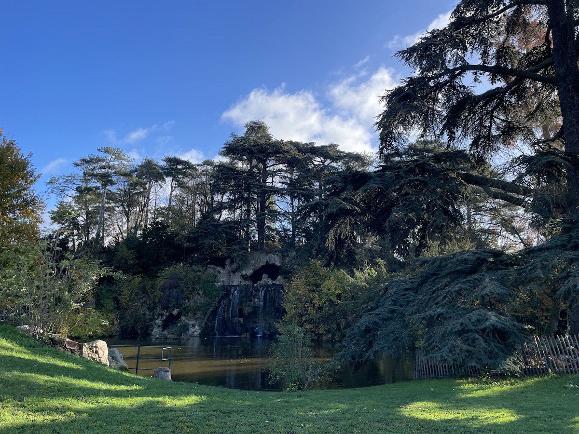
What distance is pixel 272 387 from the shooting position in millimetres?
12367

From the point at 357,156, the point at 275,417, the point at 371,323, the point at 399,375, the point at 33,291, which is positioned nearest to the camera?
the point at 275,417

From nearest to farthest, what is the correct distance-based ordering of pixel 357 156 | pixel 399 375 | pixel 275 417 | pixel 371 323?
pixel 275 417
pixel 371 323
pixel 399 375
pixel 357 156

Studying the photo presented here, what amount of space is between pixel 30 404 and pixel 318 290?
22.4 metres

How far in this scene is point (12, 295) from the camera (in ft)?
35.6

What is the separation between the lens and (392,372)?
15.2 metres

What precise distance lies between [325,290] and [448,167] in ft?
58.3

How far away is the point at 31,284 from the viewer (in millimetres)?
10891

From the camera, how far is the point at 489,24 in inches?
438

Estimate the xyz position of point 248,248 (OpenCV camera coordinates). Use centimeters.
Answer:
(-346, 264, 3262)

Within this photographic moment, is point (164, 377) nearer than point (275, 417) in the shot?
No

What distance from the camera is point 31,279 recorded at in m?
11.1

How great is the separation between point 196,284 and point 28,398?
26.3m

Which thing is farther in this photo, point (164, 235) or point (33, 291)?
point (164, 235)

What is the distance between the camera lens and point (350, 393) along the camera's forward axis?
912 centimetres

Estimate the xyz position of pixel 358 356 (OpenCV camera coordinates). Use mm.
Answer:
(1587, 3201, 8820)

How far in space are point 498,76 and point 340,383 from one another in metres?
11.3

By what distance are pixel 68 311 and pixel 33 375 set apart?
3.97 m

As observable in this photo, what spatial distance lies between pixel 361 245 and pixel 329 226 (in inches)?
771

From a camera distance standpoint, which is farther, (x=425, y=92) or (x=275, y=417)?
(x=425, y=92)

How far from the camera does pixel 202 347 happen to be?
23.0 m

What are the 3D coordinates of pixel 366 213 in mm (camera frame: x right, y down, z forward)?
(2121, -99, 10539)

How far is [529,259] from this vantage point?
784 centimetres
